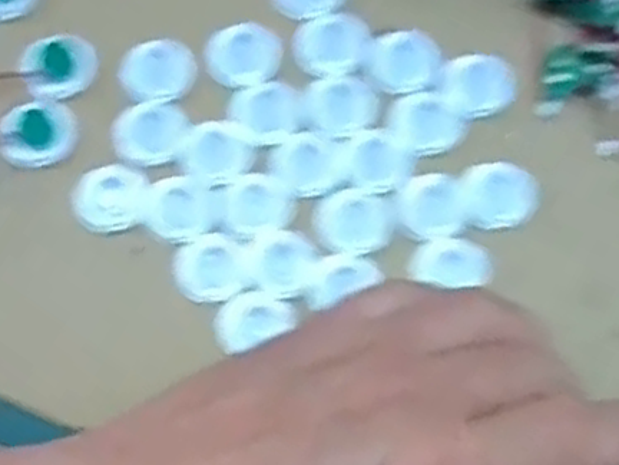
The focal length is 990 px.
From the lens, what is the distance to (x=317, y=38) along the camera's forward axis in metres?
0.36

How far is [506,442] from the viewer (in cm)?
27.2

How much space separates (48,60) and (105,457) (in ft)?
0.46

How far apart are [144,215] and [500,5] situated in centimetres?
15.4

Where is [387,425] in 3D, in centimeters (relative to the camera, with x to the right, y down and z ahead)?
(2.0, 5.1, 27.0)

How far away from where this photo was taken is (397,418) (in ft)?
0.89

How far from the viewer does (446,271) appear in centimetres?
34.5

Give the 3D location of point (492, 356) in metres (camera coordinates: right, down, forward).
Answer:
(0.052, 0.036, 0.301)

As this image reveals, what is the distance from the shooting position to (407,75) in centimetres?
36.4

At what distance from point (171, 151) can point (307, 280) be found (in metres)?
0.07

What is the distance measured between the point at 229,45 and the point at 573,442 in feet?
0.57

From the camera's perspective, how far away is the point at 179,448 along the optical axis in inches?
10.95

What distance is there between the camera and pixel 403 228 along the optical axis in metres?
0.35

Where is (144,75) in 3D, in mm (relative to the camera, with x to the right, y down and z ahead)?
(-59, -55, 347)

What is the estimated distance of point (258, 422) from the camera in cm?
27.8

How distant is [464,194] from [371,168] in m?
0.03

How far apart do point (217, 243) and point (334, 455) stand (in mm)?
97

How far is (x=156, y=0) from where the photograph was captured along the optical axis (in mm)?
467
